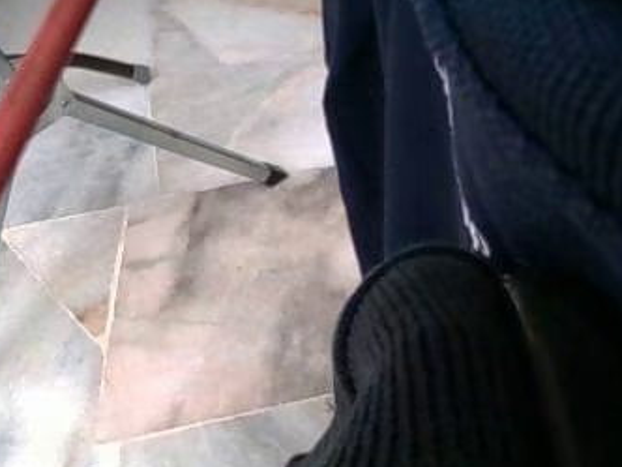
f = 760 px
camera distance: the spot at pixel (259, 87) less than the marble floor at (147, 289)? no
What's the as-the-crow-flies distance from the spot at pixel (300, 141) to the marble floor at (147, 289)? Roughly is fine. 11 inches
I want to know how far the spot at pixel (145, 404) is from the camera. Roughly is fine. 32 inches
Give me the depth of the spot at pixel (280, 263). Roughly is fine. 36 inches
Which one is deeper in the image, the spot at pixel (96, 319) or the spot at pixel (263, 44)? the spot at pixel (263, 44)
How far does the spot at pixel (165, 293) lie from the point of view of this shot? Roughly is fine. 35 inches
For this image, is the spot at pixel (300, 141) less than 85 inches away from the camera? yes
